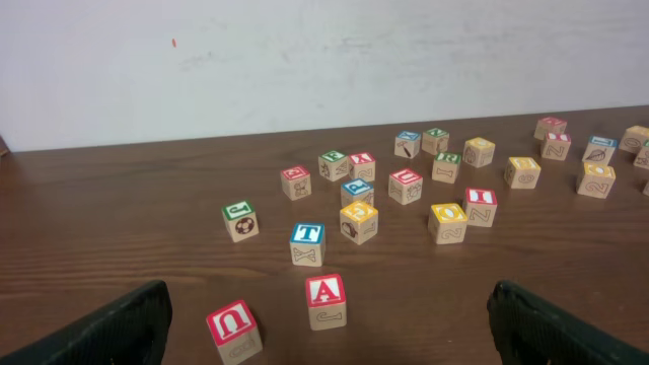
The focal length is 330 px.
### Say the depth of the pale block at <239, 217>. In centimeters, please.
I'd say 35.0 centimeters.

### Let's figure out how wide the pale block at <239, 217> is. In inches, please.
The pale block at <239, 217>: about 1.2 inches.

